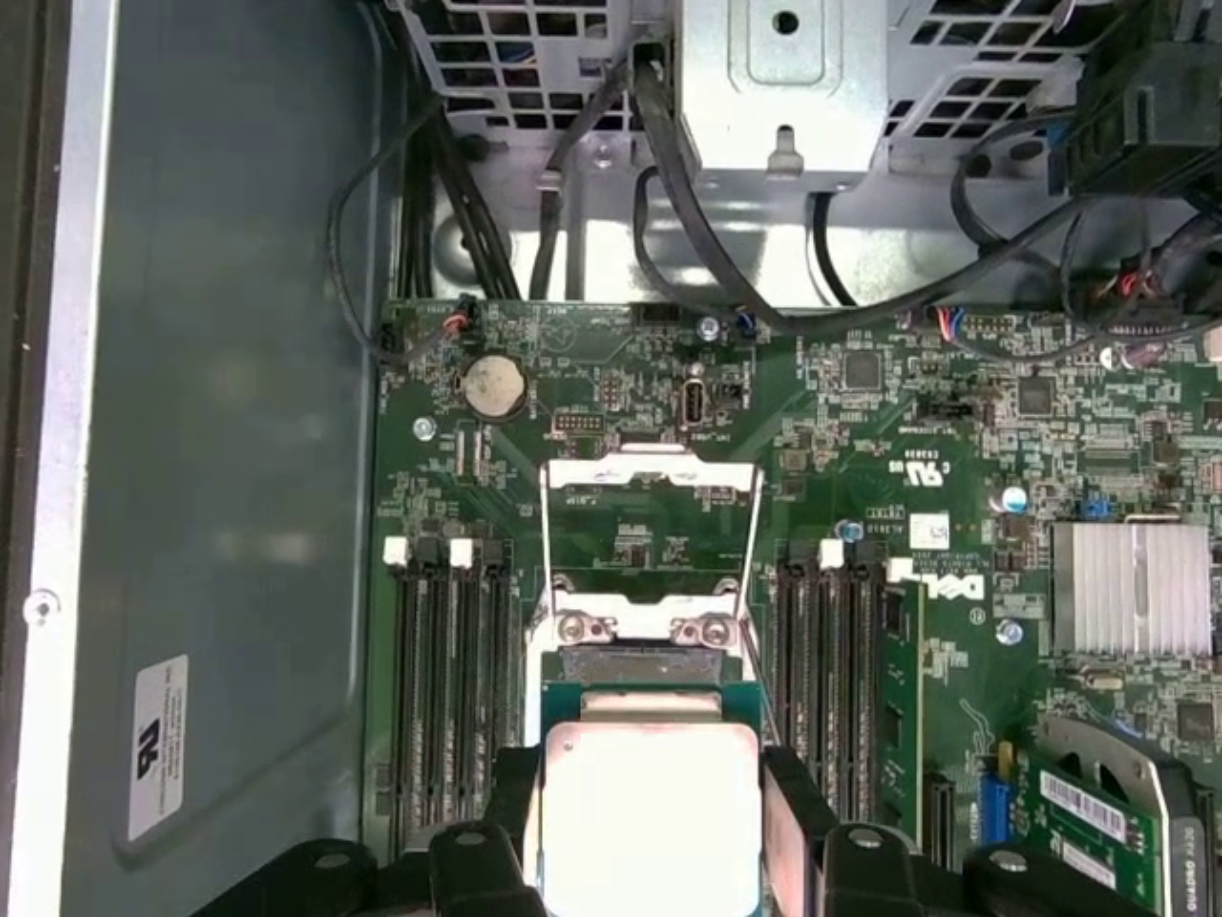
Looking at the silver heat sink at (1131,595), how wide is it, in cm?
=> 4.6
